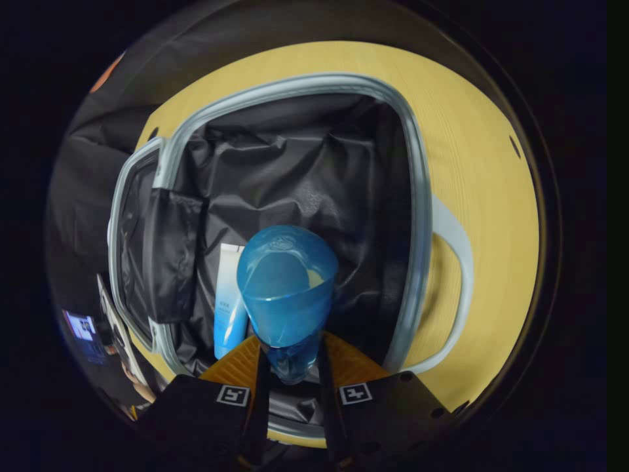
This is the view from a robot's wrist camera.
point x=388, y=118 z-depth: 12.8 cm
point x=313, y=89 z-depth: 12.8 cm
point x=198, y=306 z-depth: 20.0 cm
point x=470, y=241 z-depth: 15.4 cm
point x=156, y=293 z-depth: 16.2 cm
